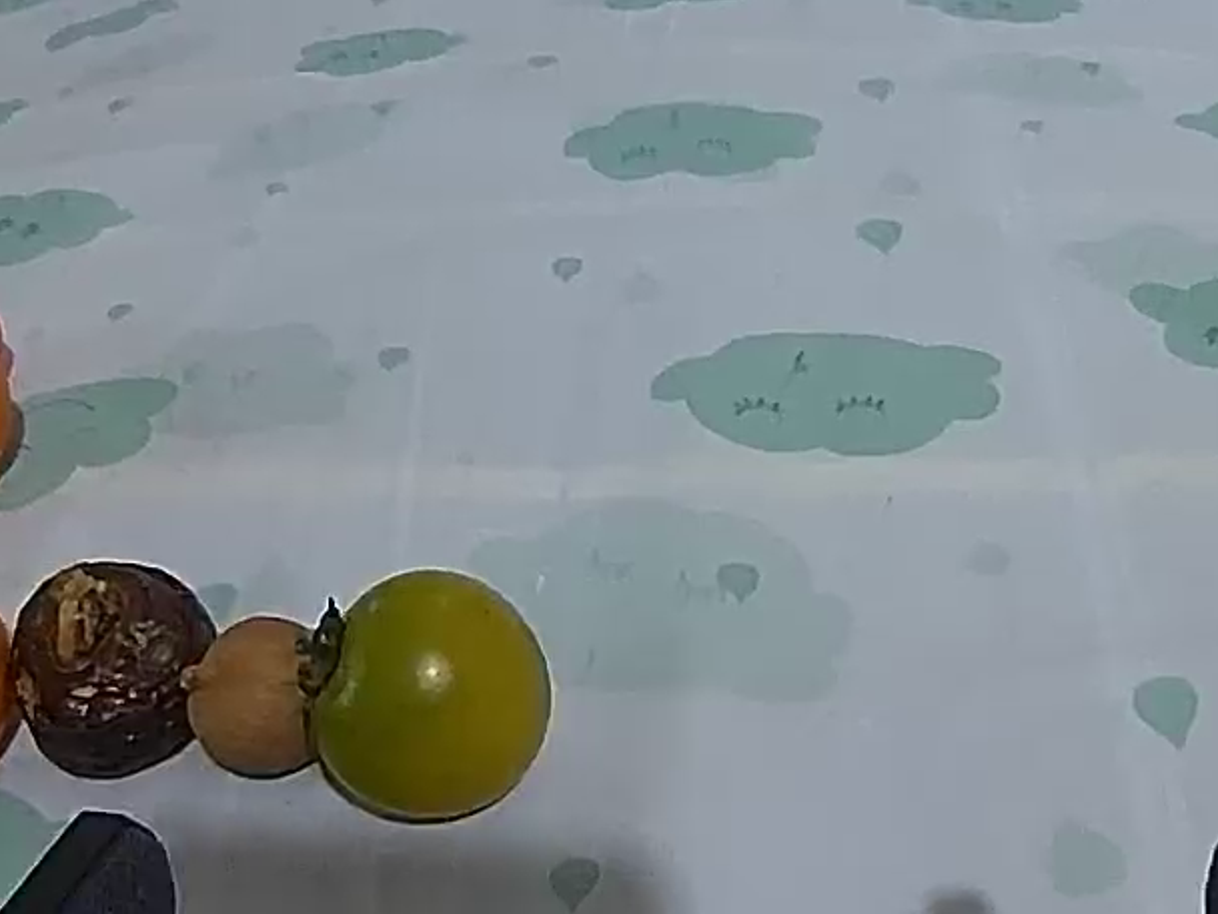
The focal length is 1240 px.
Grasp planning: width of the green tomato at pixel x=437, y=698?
3.3 cm

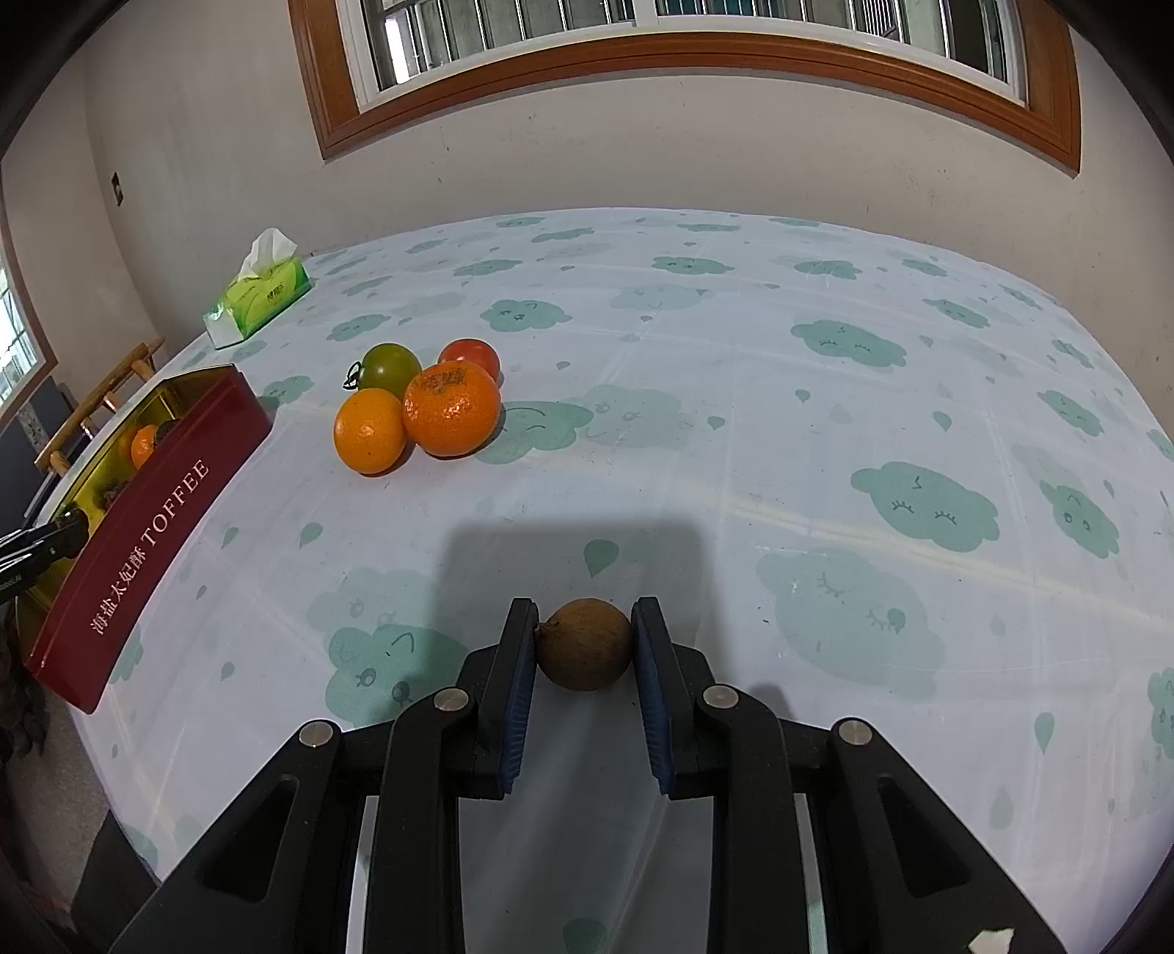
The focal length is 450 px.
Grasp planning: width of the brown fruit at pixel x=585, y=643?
2.5 cm

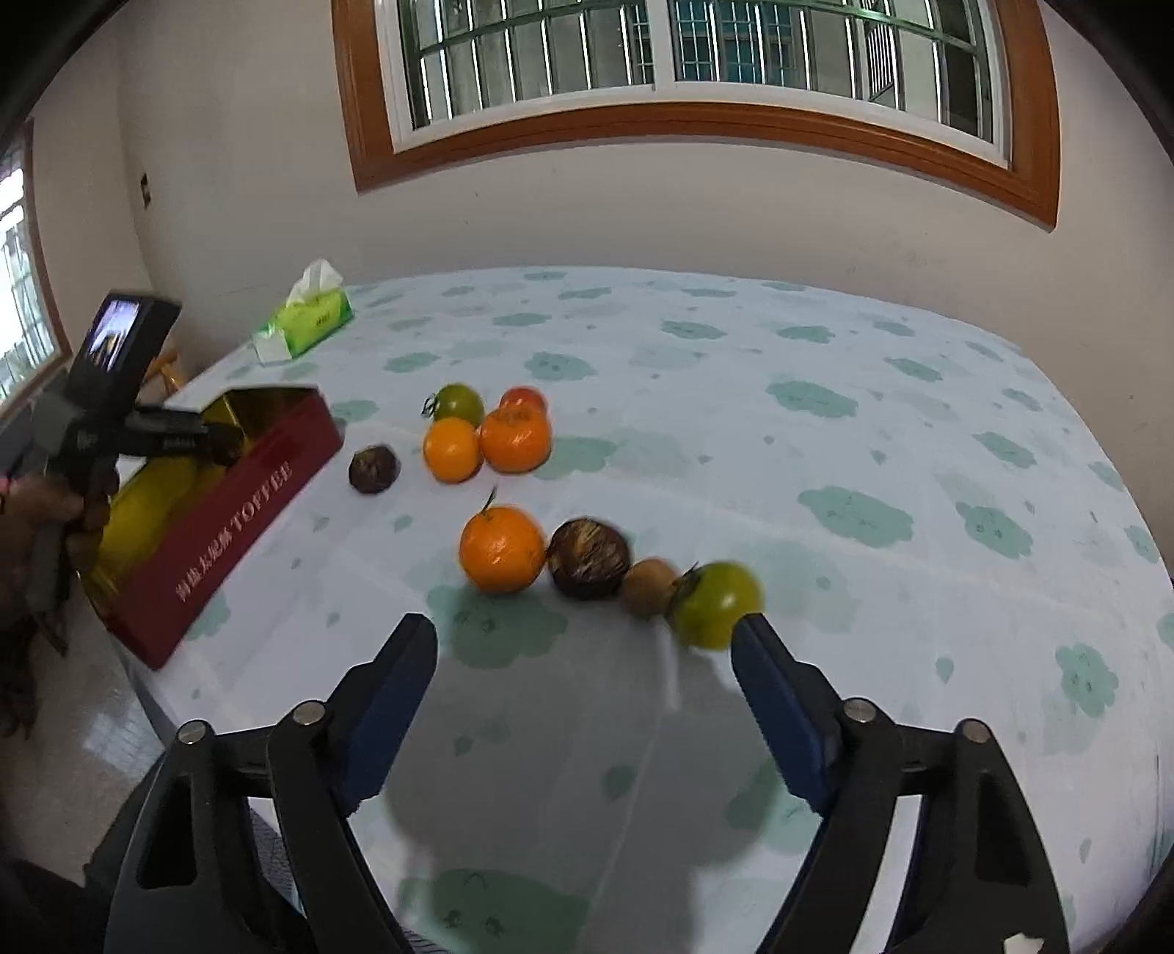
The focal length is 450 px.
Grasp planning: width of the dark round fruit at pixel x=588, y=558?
3.5 cm

